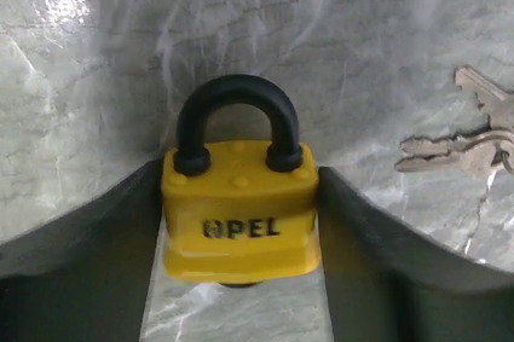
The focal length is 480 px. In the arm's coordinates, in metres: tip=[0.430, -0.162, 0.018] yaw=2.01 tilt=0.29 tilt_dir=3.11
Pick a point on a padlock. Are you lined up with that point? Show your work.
Padlock: pixel (238, 198)
Where the gripper would land: (240, 172)
Offset right in the picture ≈ -0.002 m
Offset up in the picture ≈ 0.008 m (measured in the arm's xy plane; from this camera angle, the point appears below the landing spot)
Picture right, in the arm's axes = (cos(yaw), sin(yaw)) = (cos(2.01), sin(2.01)) = (-0.425, 0.905)
Picture up, in the arm's axes = (-sin(yaw), cos(yaw)) = (-0.905, -0.425)
Move = offset right × picture right + offset up × picture up = -0.002 × (-0.425, 0.905) + 0.008 × (-0.905, -0.425) = (-0.006, -0.005) m
New position = tip + move = (0.430, -0.162) + (-0.006, -0.005) = (0.424, -0.167) m
Distance to move = √((-0.006)² + (-0.005)²) = 0.008 m
Lined up (within 0.02 m)? 0.008 < 0.02, so yes
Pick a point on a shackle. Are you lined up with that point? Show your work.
Shackle: pixel (238, 88)
Where the gripper would land: (240, 172)
Offset right in the picture ≈ -0.001 m
Offset up in the picture ≈ 0.036 m
Picture right, in the arm's axes = (cos(yaw), sin(yaw)) = (cos(2.01), sin(2.01)) = (-0.425, 0.905)
Picture up, in the arm's axes = (-sin(yaw), cos(yaw)) = (-0.905, -0.425)
Move = offset right × picture right + offset up × picture up = -0.001 × (-0.425, 0.905) + 0.036 × (-0.905, -0.425) = (-0.032, -0.016) m
New position = tip + move = (0.430, -0.162) + (-0.032, -0.016) = (0.398, -0.178) m
Distance to move = √((-0.032)² + (-0.016)²) = 0.036 m
Lined up (within 0.02 m)? 0.036 ≥ 0.02, so no
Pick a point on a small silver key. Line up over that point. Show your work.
Small silver key: pixel (474, 156)
Where the gripper would land: (240, 172)
Offset right in the picture ≈ 0.082 m
Offset up in the picture ≈ -0.006 m (measured in the arm's xy plane; from this camera angle, the point appears above the landing spot)
Picture right, in the arm's axes = (cos(yaw), sin(yaw)) = (cos(2.01), sin(2.01)) = (-0.425, 0.905)
Picture up, in the arm's axes = (-sin(yaw), cos(yaw)) = (-0.905, -0.425)
Move = offset right × picture right + offset up × picture up = 0.082 × (-0.425, 0.905) + (-0.006) × (-0.905, -0.425) = (-0.029, 0.077) m
New position = tip + move = (0.430, -0.162) + (-0.029, 0.077) = (0.401, -0.085) m
Distance to move = √((-0.029)² + 0.077²) = 0.082 m
Lined up before moving (within 0.02 m)? 0.082 ≥ 0.02, so no
